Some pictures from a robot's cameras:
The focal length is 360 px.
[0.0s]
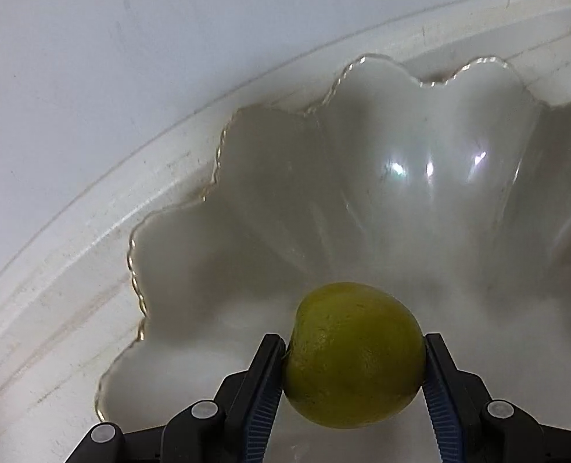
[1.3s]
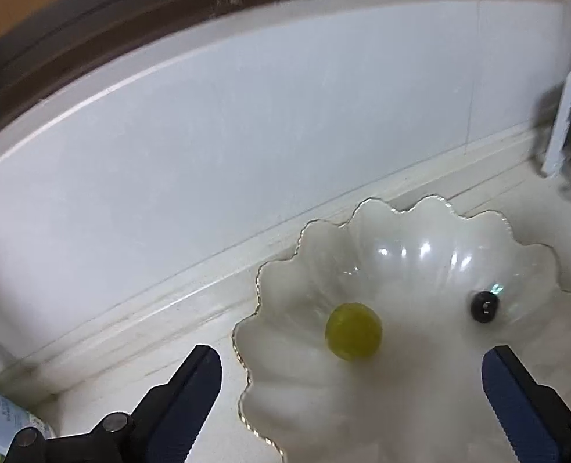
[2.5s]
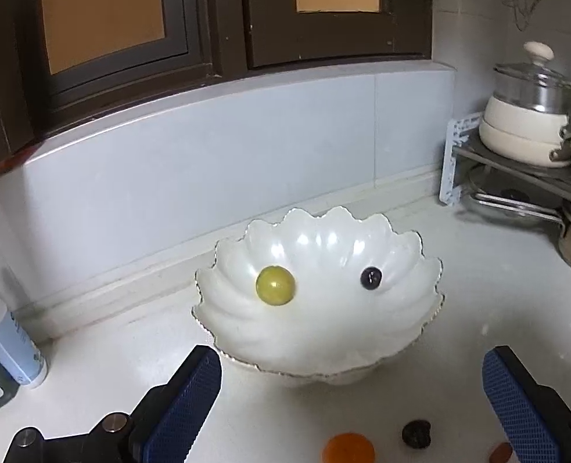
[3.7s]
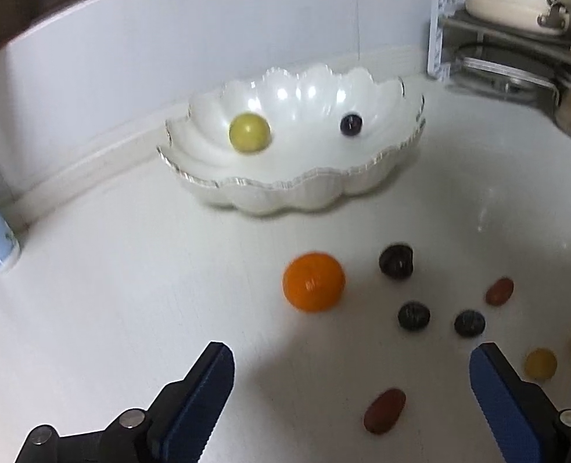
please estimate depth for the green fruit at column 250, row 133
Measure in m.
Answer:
approximately 0.398 m
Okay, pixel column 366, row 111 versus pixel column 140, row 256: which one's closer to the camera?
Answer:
pixel column 140, row 256
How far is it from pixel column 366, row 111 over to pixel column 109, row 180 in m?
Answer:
approximately 0.364 m
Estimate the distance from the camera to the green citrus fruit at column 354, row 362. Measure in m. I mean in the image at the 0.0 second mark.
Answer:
approximately 0.090 m
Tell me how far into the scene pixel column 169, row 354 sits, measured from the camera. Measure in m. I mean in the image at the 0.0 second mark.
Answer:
approximately 0.130 m
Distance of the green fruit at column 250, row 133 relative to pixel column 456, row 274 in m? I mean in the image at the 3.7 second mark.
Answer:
approximately 0.269 m
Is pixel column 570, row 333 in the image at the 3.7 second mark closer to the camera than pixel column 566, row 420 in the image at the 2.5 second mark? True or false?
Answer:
false
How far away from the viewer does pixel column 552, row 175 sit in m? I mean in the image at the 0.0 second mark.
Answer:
approximately 0.143 m
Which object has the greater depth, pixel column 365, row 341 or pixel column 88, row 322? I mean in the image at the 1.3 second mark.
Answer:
pixel column 88, row 322
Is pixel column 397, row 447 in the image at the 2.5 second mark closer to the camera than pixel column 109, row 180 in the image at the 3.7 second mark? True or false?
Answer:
true
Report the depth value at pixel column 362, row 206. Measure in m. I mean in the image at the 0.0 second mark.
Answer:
approximately 0.168 m
